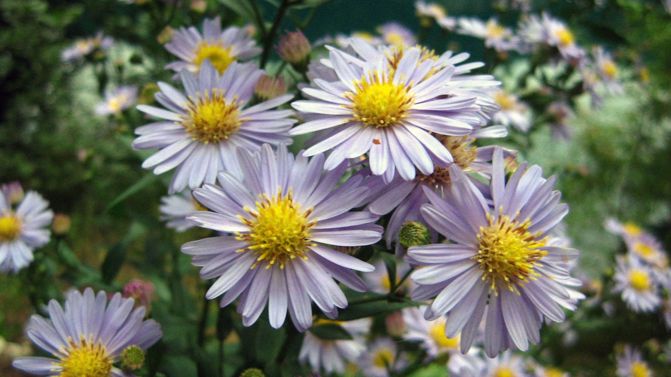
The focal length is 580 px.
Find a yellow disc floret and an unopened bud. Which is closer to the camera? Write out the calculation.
Yellow disc floret: at (277, 230), depth ≈ 9.1 cm
Unopened bud: at (295, 50), depth ≈ 11.3 cm
Compare the depths: 9.1 < 11.3
Answer: yellow disc floret
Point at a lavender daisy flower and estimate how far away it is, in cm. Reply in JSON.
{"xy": [390, 109], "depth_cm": 9.5}
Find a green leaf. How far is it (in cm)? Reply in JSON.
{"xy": [331, 332], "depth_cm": 12.2}
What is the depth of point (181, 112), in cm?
10.9
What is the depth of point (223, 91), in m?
0.109
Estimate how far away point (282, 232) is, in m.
0.091
